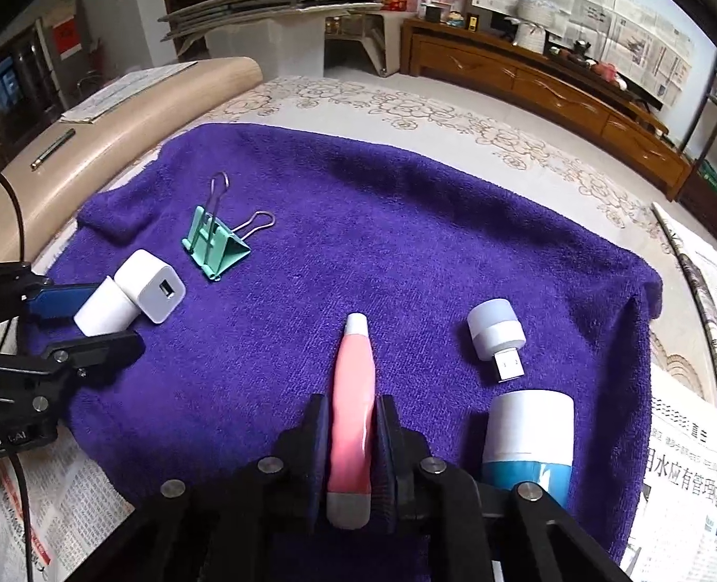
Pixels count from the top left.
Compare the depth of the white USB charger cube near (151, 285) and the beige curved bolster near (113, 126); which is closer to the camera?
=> the white USB charger cube
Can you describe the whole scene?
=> A purple cloth is spread over a pale patterned surface, with printed newspaper around it. On the cloth are a teal binder clip, a slim pink object, a small white item with a USB connector and a white and blue container, while a second gripper on the left is at a white charger. A wooden cabinet with drawers stands in the background.
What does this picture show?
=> Black gripper jaws are around a slim pink object on a purple cloth, with a few other small items nearby.
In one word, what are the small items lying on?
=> Cloth
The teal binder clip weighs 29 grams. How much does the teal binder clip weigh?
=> 29 grams
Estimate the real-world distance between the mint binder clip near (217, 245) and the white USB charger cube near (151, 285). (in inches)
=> about 1.6 inches
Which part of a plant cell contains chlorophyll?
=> The chloroplast
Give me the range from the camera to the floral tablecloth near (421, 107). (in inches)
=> about 12.4 inches
